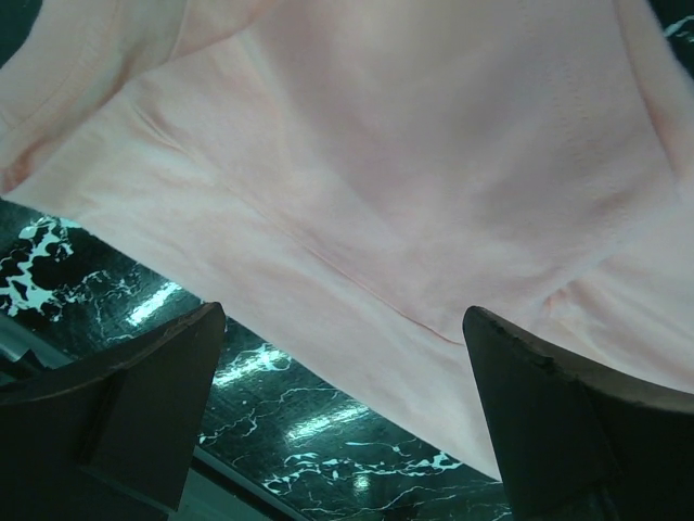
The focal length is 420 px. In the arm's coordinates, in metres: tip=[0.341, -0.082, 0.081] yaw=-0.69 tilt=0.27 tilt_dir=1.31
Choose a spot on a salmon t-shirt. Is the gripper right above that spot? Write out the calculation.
Salmon t-shirt: pixel (352, 173)
Where the gripper would land: (361, 222)
Error right in the image ≈ -0.005 m
Error up in the image ≈ 0.025 m
Image right, in the arm's axes = (cos(yaw), sin(yaw)) = (cos(-0.69), sin(-0.69)) = (0.771, -0.637)
Image up, in the arm's axes = (-sin(yaw), cos(yaw)) = (0.637, 0.771)
Move = error right × image right + error up × image up = -0.005 × (0.771, -0.637) + 0.025 × (0.637, 0.771) = (0.012, 0.022) m
Goal = tip + move = (0.341, -0.082) + (0.012, 0.022) = (0.353, -0.060) m
Distance to move = √(0.012² + 0.022²) = 0.025 m
Lined up (within 0.02 m)? 0.025 ≥ 0.02, so no
